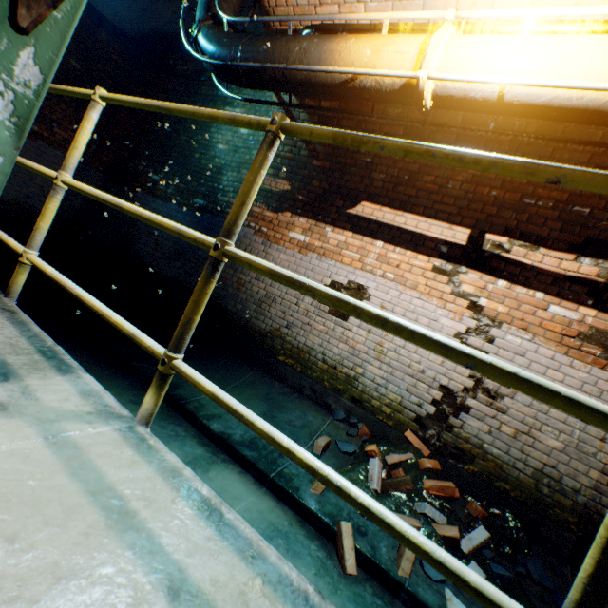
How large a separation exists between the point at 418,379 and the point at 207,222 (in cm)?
437

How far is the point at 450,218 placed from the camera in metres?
3.73

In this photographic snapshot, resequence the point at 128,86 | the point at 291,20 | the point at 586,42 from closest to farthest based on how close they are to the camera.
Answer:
the point at 586,42 < the point at 291,20 < the point at 128,86

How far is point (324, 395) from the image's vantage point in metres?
4.03

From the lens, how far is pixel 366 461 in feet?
10.7

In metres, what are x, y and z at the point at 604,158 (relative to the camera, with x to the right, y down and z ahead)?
(2.85, -1.38, 2.88)

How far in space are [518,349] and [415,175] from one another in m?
2.38

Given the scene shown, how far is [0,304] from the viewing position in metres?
1.56

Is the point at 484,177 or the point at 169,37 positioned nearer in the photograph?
the point at 484,177

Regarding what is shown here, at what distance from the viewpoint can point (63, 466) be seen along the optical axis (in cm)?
81

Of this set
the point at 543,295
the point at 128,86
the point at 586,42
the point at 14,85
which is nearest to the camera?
the point at 14,85

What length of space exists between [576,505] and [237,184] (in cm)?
609

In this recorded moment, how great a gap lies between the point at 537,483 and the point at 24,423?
13.7ft

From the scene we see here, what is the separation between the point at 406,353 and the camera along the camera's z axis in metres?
3.81

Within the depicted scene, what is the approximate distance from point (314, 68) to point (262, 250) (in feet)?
8.77

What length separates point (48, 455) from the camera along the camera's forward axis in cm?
83

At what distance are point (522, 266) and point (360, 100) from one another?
98.1 inches

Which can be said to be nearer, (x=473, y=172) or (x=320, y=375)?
(x=473, y=172)

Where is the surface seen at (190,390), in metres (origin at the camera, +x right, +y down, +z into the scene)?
(-1.33, 1.02, 3.56)

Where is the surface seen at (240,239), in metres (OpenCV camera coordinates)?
(-1.07, -1.09, 5.15)

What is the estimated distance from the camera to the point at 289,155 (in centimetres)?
473

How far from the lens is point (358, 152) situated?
415 centimetres

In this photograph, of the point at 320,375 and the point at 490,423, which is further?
the point at 320,375
